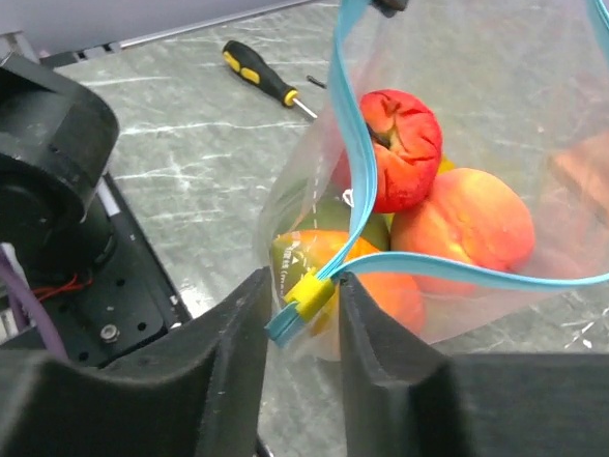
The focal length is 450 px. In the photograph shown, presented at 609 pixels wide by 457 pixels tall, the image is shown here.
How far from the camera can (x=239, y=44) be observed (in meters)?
0.486

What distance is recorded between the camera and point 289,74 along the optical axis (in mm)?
510

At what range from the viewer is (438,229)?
234 millimetres

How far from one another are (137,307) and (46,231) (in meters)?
0.091

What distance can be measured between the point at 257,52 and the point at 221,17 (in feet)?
0.319

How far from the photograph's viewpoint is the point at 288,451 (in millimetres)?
291

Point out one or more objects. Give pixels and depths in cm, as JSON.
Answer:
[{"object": "yellow slider", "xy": [311, 295], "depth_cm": 14.2}]

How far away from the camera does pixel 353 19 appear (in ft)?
0.563

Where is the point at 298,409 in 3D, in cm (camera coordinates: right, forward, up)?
(-0.4, 30.6, -12.3)

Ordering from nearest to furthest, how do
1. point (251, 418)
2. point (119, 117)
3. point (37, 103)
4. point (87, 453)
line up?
point (87, 453), point (251, 418), point (37, 103), point (119, 117)

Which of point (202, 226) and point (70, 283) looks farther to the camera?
point (202, 226)

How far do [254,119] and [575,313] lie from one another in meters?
0.347

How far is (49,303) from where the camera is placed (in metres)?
0.320

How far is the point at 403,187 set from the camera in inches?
8.72

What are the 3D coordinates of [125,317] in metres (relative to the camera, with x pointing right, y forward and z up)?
(-0.125, 0.320, -0.062)

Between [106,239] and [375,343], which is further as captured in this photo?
[106,239]

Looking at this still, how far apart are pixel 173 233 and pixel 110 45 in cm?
30.2

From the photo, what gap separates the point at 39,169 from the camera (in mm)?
229
